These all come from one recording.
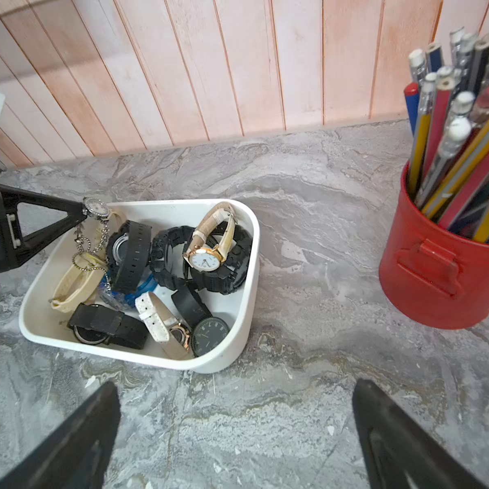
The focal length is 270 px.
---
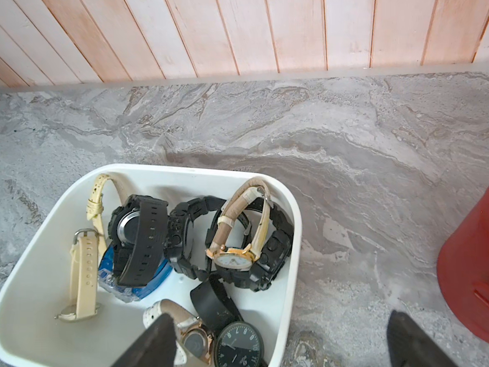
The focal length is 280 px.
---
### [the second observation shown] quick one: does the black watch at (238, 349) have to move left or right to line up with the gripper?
right

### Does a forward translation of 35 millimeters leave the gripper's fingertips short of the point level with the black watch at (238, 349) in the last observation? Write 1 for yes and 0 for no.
1

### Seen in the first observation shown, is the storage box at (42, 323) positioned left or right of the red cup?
left

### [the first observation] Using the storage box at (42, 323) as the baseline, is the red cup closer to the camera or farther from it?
closer

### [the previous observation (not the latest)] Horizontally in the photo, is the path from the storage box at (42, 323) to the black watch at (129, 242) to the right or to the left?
right

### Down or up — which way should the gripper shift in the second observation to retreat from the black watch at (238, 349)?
up

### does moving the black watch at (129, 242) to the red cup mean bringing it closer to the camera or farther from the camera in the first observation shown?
closer

